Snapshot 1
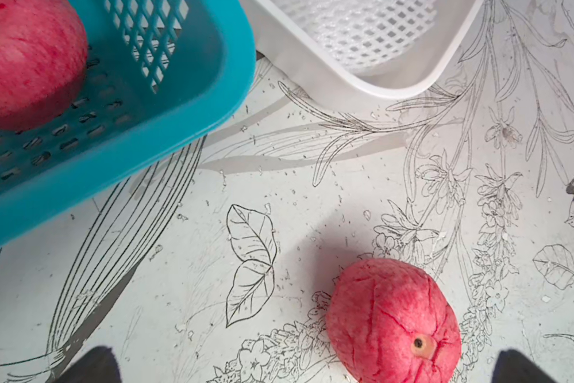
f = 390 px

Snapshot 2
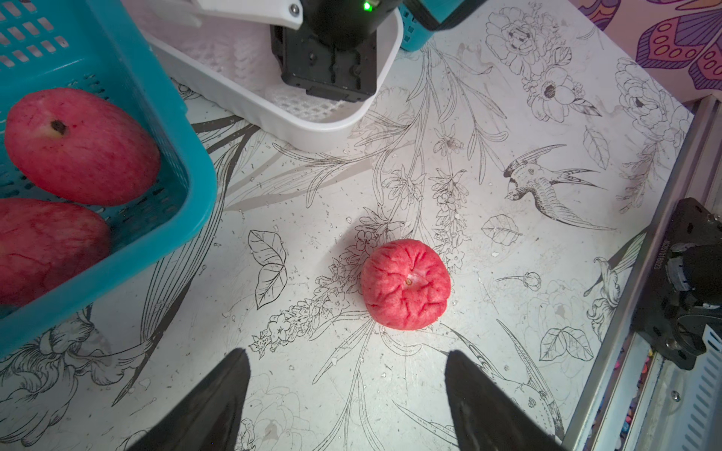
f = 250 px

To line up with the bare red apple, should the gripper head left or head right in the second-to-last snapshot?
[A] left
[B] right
B
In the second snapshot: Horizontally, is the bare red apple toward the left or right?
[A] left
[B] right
A
